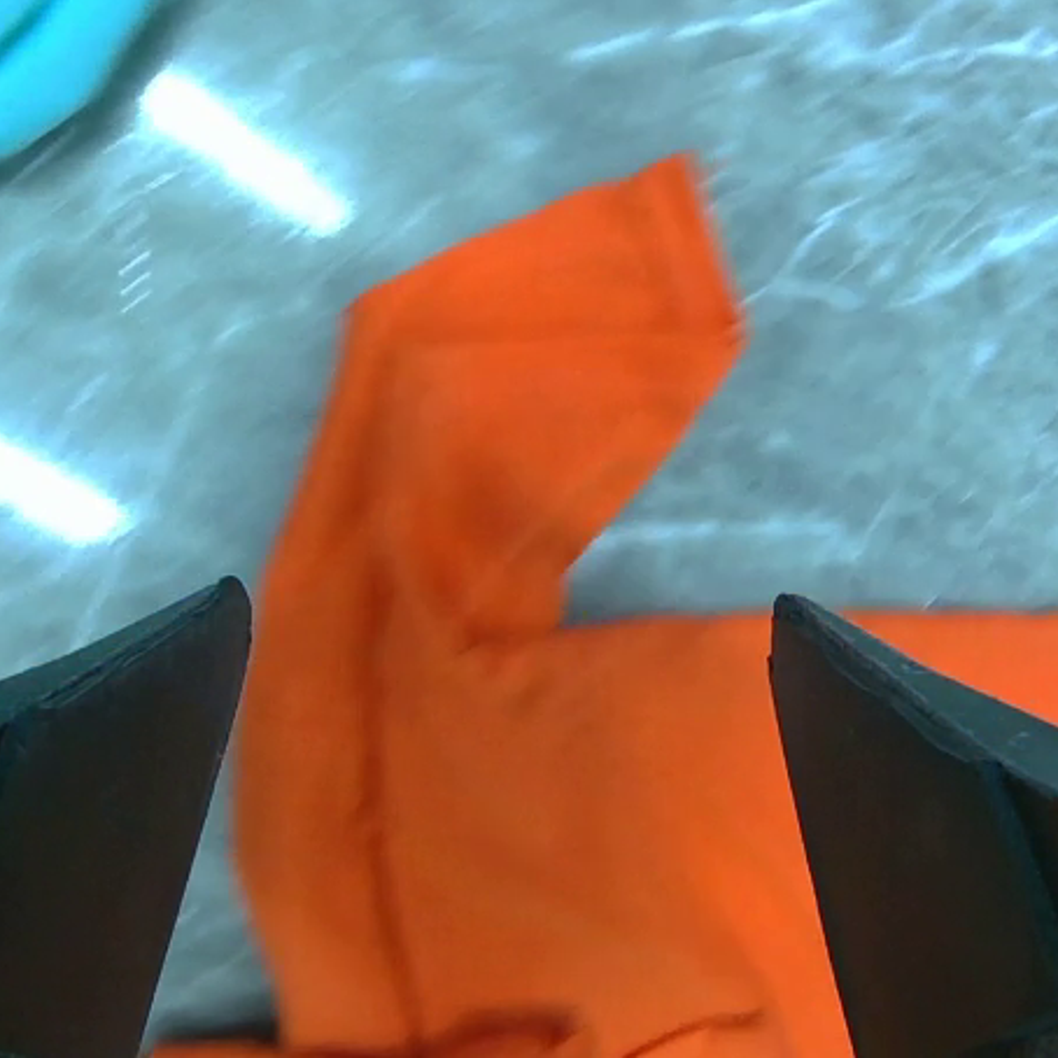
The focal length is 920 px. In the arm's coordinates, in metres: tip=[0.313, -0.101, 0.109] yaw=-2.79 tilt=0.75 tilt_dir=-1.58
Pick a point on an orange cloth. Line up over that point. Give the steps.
Orange cloth: pixel (516, 826)
Going straight down, the gripper lands at: (406, 508)
Gap right in the picture ≈ 0.029 m
Gap up in the picture ≈ -0.094 m
Picture right, in the arm's axes = (cos(yaw), sin(yaw)) = (cos(-2.79), sin(-2.79)) = (-0.939, -0.344)
Picture up, in the arm's axes = (-sin(yaw), cos(yaw)) = (0.344, -0.939)
Move = gap right * picture right + gap up * picture up = 0.029 * (-0.939, -0.344) + (-0.094) * (0.344, -0.939) = (-0.060, 0.078) m
Target = tip + move = (0.313, -0.101) + (-0.060, 0.078) = (0.253, -0.023) m
Length of the move = sqrt((-0.060)^2 + 0.078^2) = 0.098 m
Lined up to begin with (within 0.02 m)? 0.098 >= 0.02, so no
